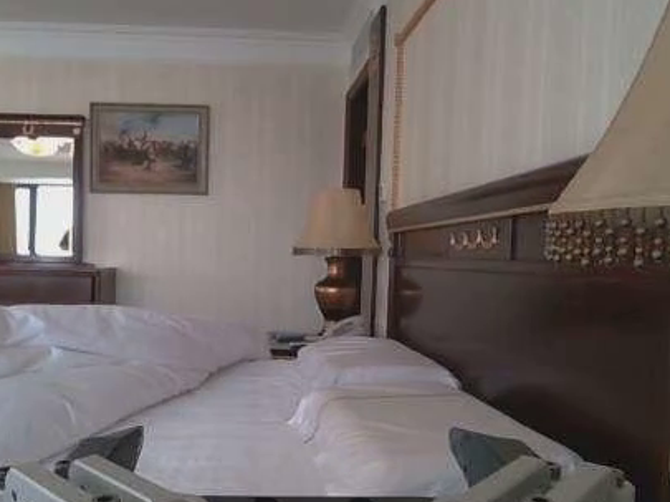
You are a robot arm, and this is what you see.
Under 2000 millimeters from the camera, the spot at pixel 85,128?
no

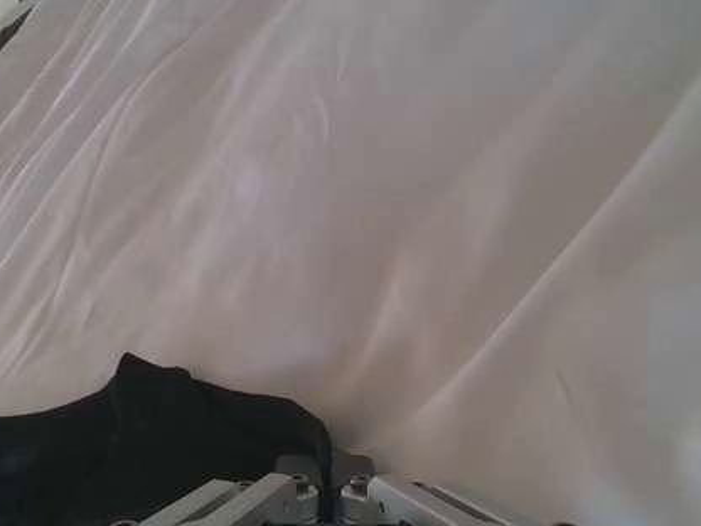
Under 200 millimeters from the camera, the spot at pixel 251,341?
no

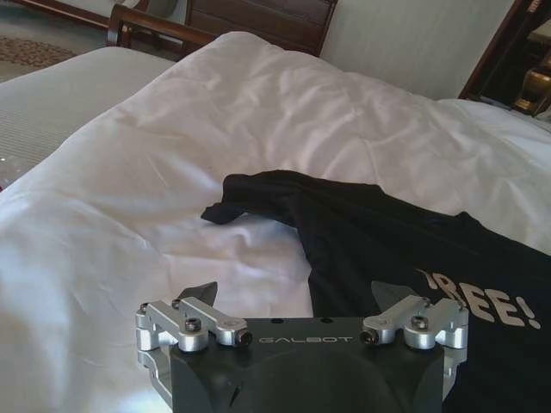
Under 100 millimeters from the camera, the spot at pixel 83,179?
no

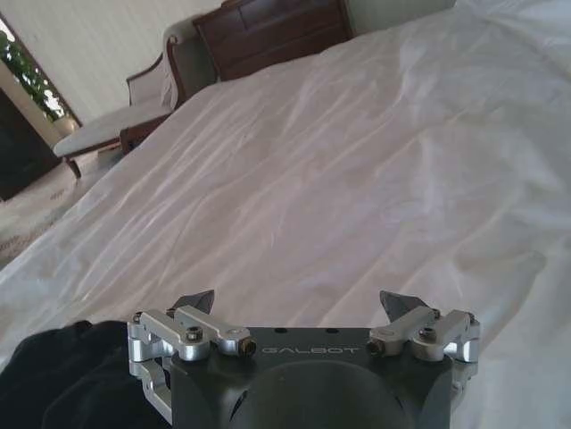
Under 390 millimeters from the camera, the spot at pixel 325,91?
no

